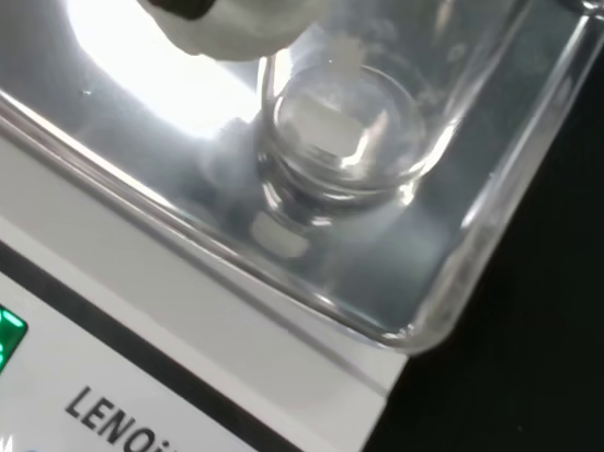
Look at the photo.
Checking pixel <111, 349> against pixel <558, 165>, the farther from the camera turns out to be pixel <558, 165>.
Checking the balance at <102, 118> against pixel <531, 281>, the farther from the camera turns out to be pixel <531, 281>.
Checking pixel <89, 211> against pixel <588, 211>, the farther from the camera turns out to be pixel <588, 211>.
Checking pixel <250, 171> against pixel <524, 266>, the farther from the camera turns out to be pixel <524, 266>.
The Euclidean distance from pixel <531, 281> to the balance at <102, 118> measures 17.1 cm.
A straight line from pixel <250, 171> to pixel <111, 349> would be 5.5 cm long.
